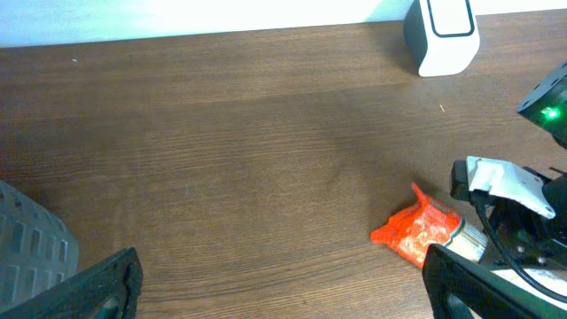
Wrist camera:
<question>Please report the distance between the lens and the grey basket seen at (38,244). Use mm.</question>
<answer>roughly 258mm</answer>
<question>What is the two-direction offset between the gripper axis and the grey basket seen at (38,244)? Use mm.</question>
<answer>223mm left; 110mm down</answer>
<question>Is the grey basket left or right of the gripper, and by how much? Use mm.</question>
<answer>223mm left</answer>
